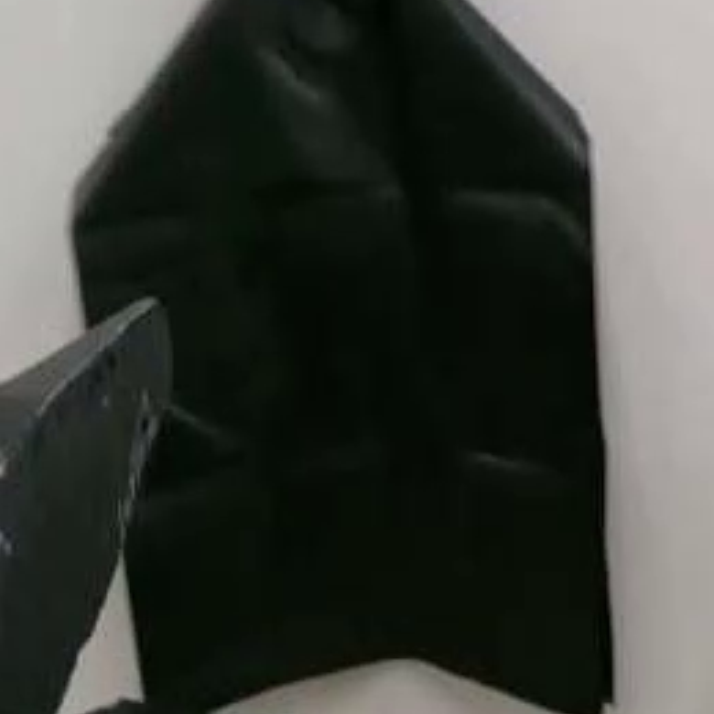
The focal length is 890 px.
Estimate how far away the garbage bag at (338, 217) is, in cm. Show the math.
Real size ~ 28.5 cm
Opposite edges: (74, 231), (589, 205)
Size in the image = sqrt((589 - 74)**2 + (231 - 205)**2) = 516 px
Distance = focal length * real size / size in the image = 890 * 28.5 / 516 = 49.2 cm
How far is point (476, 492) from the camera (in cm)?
52.3
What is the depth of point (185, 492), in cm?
53.4
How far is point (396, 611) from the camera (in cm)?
56.4
